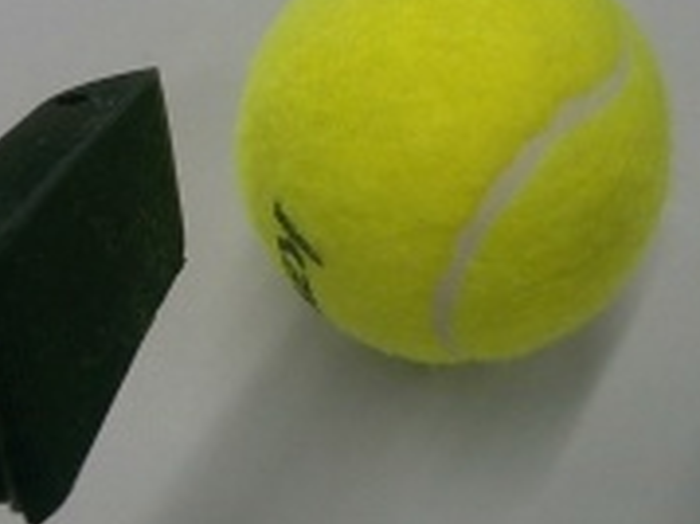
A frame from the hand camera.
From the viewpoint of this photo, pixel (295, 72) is 4.2 in away.
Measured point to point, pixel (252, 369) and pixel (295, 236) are 1.8 in apart.
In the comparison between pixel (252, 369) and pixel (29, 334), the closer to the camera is pixel (29, 334).
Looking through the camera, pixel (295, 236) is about 4.5 in away.
